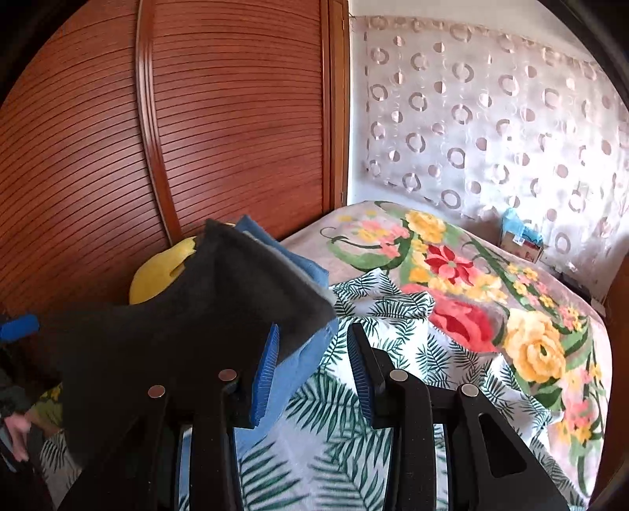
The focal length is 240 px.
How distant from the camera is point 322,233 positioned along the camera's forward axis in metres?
0.875

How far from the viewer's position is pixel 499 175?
1171 mm

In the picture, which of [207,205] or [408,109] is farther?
[408,109]

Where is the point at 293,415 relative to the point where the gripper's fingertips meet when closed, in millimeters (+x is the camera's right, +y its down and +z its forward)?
(-17, 109, 96)

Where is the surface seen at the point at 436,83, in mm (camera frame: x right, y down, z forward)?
(873, -1298, 1138)

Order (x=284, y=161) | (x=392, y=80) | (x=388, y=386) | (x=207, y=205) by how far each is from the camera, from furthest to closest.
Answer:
(x=392, y=80) > (x=284, y=161) > (x=207, y=205) > (x=388, y=386)

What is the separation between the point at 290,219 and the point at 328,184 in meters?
0.279

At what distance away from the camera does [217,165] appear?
72.6 centimetres

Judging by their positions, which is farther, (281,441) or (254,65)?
(254,65)

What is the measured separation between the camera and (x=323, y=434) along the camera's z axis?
20.8cm

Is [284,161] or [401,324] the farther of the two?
[284,161]

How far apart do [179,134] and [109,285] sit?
49.5 cm

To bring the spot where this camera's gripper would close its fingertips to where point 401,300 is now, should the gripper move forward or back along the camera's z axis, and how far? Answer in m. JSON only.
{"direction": "forward", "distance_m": 0.413}

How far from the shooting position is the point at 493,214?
132.4 cm

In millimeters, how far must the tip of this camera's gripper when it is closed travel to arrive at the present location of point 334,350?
170

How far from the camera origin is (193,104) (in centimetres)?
54.9

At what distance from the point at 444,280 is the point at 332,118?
0.845 meters

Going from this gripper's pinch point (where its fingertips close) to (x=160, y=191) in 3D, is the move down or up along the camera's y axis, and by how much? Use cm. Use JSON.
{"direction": "up", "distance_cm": 27.3}

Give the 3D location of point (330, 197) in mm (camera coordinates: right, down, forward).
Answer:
(112, -398, 1242)

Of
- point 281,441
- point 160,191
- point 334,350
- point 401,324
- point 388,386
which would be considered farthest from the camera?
point 160,191

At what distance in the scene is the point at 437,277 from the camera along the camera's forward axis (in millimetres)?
745

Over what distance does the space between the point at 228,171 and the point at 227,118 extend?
0.189 m

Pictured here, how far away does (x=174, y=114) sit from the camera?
1.725 feet

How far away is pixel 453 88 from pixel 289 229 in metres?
1.465

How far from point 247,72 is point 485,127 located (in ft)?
4.759

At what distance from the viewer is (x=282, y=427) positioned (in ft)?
0.701

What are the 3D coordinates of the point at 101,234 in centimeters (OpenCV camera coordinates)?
(-57.0, -10.8, 49.5)
